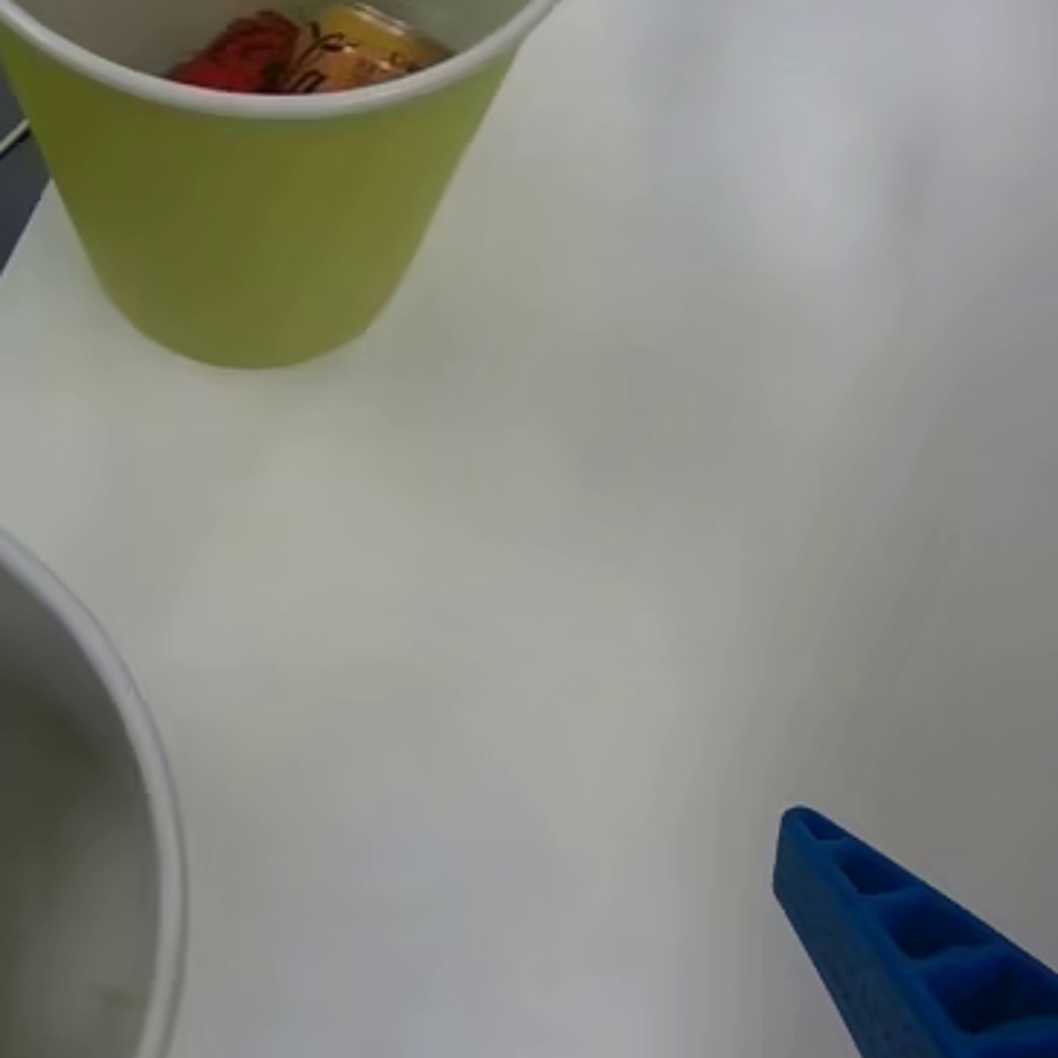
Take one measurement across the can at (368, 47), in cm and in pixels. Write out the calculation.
Actual span ≈ 6.4 cm
Edges: (297, 47), (443, 47)
Span in the image = 443 - 297 = 146 px
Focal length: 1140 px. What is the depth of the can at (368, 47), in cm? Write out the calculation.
Depth = focal length · actual span / span in the image = 1140 · 6.4 / 146 = 50.0 cm
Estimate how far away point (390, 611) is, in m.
0.515
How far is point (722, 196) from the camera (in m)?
0.600
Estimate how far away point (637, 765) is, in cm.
50.7
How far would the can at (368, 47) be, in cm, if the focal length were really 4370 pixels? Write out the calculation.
Depth = focal length · actual span / span in the image = 4370 · 6.4 / 146 = 191.6 cm
